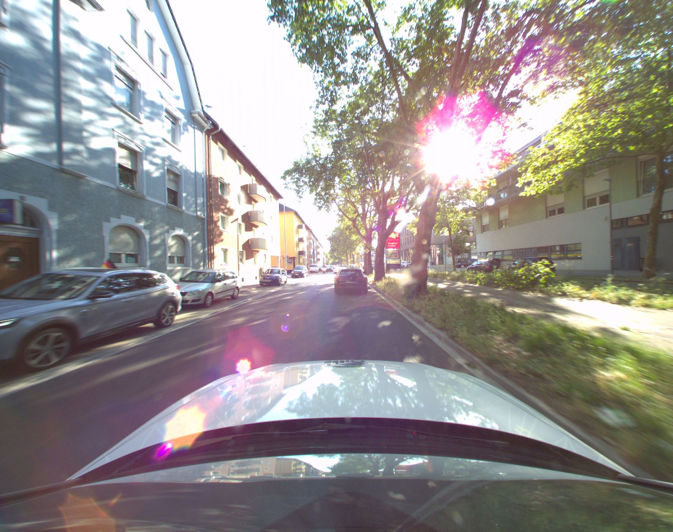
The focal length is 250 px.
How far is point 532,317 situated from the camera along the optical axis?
17.4 feet

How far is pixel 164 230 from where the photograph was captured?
13.4 metres

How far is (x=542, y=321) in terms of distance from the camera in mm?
4839

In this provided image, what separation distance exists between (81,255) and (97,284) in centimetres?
538

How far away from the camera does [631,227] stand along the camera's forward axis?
1773cm

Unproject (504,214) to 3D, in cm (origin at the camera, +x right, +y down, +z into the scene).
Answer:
(2057, -626, 3179)

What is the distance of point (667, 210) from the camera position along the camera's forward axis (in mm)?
15784

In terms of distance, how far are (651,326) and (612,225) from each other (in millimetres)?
21544

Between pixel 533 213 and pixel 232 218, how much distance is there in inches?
1190

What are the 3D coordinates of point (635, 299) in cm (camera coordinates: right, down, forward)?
(718, 84, 614)

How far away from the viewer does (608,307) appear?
5.90 metres

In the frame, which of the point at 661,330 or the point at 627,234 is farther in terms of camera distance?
the point at 627,234

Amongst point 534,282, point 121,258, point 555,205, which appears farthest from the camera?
point 555,205

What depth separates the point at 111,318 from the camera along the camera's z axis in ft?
17.4

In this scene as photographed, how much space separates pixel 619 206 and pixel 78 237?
1241 inches

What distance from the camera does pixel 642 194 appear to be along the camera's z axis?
1724 cm

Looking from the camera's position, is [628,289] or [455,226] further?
[455,226]

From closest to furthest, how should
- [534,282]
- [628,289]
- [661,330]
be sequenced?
[661,330], [628,289], [534,282]

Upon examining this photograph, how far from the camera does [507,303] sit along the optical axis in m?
7.12

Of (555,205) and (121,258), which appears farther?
(555,205)

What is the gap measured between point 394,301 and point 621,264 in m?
20.5

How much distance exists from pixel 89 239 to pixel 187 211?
654 cm

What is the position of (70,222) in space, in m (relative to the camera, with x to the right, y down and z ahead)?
(-9.48, -1.46, 8.82)
